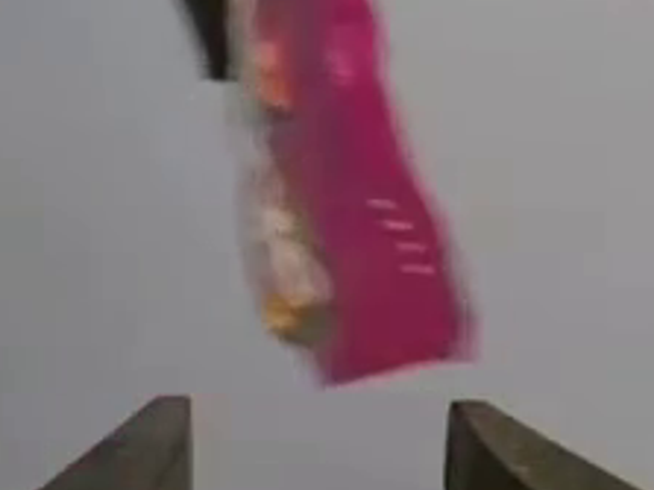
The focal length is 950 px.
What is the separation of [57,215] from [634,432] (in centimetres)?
23.8

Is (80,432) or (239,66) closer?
(239,66)

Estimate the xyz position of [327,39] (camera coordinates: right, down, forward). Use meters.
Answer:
(0.000, -0.028, 0.133)

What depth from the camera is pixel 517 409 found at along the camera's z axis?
369mm

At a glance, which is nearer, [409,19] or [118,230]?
[118,230]

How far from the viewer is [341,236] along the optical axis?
131 mm

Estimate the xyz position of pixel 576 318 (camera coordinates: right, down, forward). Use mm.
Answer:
(101, 30, 397)

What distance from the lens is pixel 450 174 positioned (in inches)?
16.05

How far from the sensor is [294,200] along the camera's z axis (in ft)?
0.473

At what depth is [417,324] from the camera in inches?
5.00

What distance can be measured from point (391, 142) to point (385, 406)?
0.233m

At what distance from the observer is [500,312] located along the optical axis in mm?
386

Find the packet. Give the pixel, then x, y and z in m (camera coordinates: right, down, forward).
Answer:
(335,151), at (0.001, -0.013, 0.131)

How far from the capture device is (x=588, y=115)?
1.474 feet

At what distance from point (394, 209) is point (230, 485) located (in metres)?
0.213

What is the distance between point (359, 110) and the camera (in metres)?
0.129

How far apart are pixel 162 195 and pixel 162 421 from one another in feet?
0.876

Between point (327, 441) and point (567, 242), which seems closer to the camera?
point (327, 441)
